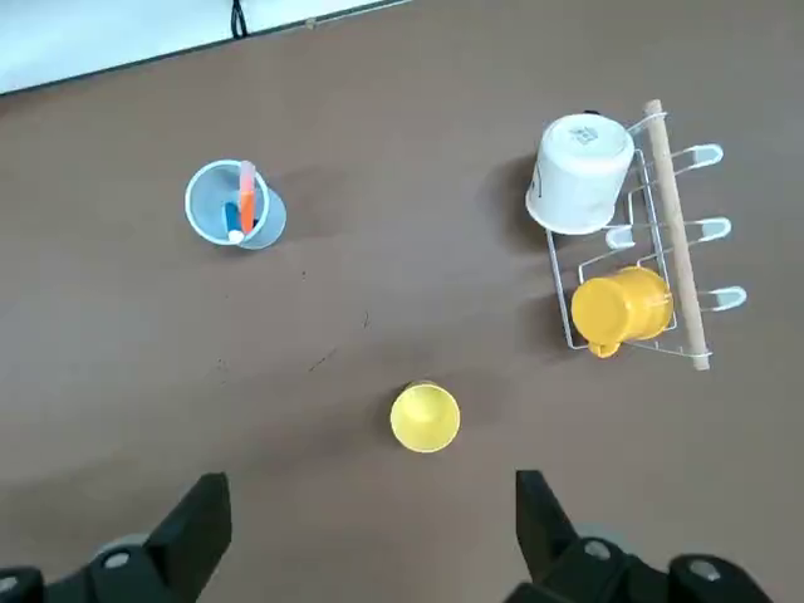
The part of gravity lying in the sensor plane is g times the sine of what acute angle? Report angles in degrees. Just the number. 2
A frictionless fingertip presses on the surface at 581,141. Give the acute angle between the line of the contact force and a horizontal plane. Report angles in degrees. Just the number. 54
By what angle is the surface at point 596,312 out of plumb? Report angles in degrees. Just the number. 37
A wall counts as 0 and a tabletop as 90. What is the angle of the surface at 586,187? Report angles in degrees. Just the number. 34
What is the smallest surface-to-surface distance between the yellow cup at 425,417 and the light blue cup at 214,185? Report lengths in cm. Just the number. 23.5
